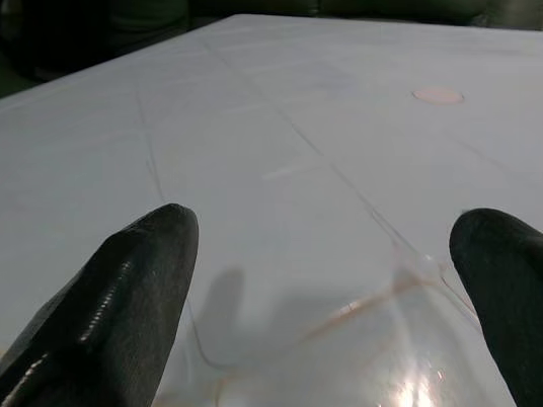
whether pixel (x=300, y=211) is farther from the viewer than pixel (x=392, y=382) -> Yes.
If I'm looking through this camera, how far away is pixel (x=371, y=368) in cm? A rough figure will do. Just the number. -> 15
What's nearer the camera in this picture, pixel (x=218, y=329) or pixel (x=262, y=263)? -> pixel (x=218, y=329)
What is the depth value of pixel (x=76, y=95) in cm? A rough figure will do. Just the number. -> 40
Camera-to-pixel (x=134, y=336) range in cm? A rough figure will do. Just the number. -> 7
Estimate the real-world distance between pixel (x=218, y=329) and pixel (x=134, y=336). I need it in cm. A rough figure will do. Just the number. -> 10
